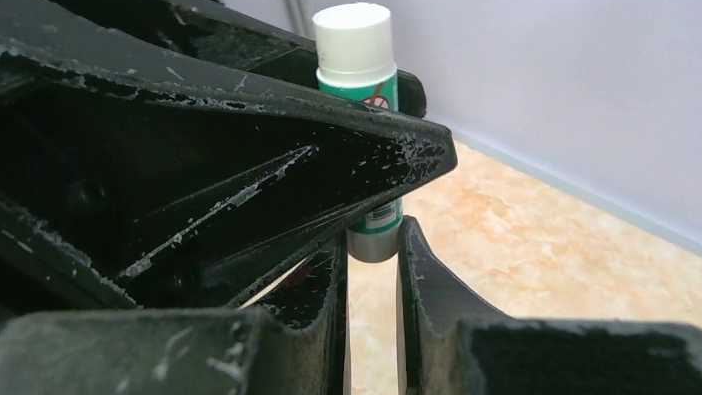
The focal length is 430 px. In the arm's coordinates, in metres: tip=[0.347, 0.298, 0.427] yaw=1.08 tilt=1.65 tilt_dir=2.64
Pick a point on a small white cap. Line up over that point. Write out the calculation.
Small white cap: pixel (353, 32)
Where the gripper would land: (378, 225)
Offset right in the picture ≈ 0.001 m
Offset up in the picture ≈ -0.004 m
Picture right, in the arm's axes = (cos(yaw), sin(yaw)) = (cos(1.08), sin(1.08)) = (0.471, 0.882)
Picture up, in the arm's axes = (-sin(yaw), cos(yaw)) = (-0.882, 0.471)
Move = offset right × picture right + offset up × picture up = 0.001 × (0.471, 0.882) + (-0.004) × (-0.882, 0.471) = (0.004, -0.001) m
Target = tip + move = (0.347, 0.298) + (0.004, -0.001) = (0.351, 0.297) m
Distance to move = √(0.004² + (-0.001)²) = 0.004 m
Lined up before moving (within 0.02 m)? 0.004 < 0.02, so yes
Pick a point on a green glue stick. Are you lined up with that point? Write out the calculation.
Green glue stick: pixel (356, 73)
Where the gripper would land: (378, 225)
Offset right in the picture ≈ 0.001 m
Offset up in the picture ≈ -0.006 m (measured in the arm's xy plane; from this camera angle, the point appears above the landing spot)
Picture right, in the arm's axes = (cos(yaw), sin(yaw)) = (cos(1.08), sin(1.08)) = (0.471, 0.882)
Picture up, in the arm's axes = (-sin(yaw), cos(yaw)) = (-0.882, 0.471)
Move = offset right × picture right + offset up × picture up = 0.001 × (0.471, 0.882) + (-0.006) × (-0.882, 0.471) = (0.006, -0.002) m
Target = tip + move = (0.347, 0.298) + (0.006, -0.002) = (0.353, 0.296) m
Distance to move = √(0.006² + (-0.002)²) = 0.006 m
Lined up (within 0.02 m)? 0.006 < 0.02, so yes
